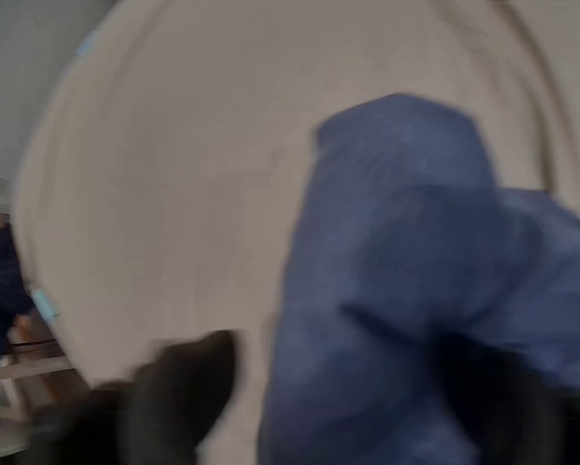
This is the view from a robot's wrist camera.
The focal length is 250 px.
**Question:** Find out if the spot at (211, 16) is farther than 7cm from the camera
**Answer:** yes

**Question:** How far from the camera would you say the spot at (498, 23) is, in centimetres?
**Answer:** 11.4cm

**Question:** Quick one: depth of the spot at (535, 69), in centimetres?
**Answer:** 10.3cm

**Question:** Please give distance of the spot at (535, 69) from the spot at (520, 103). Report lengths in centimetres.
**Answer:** 5.6cm

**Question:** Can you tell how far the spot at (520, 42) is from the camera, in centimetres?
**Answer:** 10.7cm

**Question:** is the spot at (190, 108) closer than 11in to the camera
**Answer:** yes

